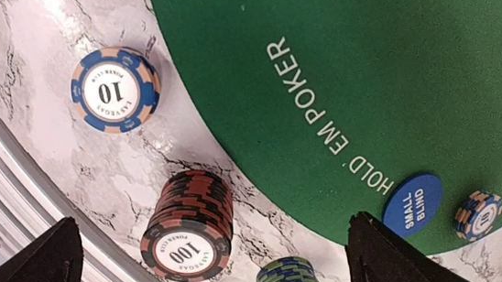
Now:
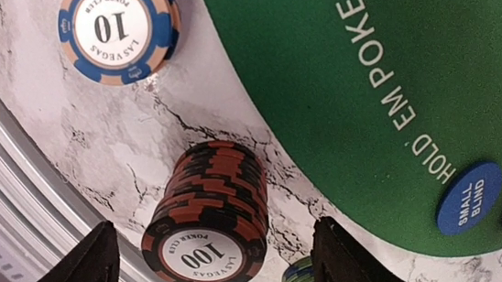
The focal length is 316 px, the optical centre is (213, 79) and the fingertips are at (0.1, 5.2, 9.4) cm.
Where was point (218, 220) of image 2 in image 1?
[193, 224]
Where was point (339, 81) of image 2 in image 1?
[281, 121]
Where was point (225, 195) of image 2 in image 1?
[198, 207]
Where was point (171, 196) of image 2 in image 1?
[160, 210]
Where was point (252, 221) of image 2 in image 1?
[218, 225]
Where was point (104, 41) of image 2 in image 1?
[106, 102]
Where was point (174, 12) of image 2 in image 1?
[155, 79]
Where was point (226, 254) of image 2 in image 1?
[201, 250]
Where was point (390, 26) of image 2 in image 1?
[319, 77]
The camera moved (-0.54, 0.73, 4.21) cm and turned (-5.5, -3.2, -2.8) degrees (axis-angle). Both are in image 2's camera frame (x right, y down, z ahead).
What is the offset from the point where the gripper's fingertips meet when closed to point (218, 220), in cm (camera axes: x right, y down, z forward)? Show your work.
In image 1: (193, 224)
Lens distortion: too large to triangulate
Depth by eye ≈ 8.4 cm
Right of the camera ≈ 0.2 cm
Down from the camera ≈ 4.0 cm
From the fingertips = (right, down, depth) - fingertips = (0.2, 4.0, 8.4) - (0.1, 5.2, 9.4) = (0.1, -1.2, -1.0) cm
Would closing now pinch that exact spot? maybe
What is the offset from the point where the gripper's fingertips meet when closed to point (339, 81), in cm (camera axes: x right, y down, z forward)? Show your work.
In image 1: (281, 121)
Lens distortion: too large to triangulate
Depth by eye ≈ 11.2 cm
Right of the camera ≈ 4.7 cm
Down from the camera ≈ 0.1 cm
From the fingertips = (right, down, depth) - fingertips = (4.7, 0.1, 11.2) - (0.1, 5.2, 9.4) = (4.6, -5.1, 1.8) cm
Would closing now pinch that exact spot? no
